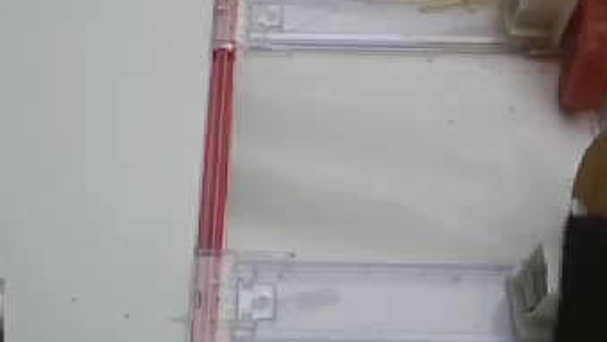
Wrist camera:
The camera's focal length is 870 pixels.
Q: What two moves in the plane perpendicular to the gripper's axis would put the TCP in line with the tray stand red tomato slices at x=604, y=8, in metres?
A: 0.136 to the right, 0.034 down
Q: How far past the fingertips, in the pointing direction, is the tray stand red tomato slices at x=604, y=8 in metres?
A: 0.240
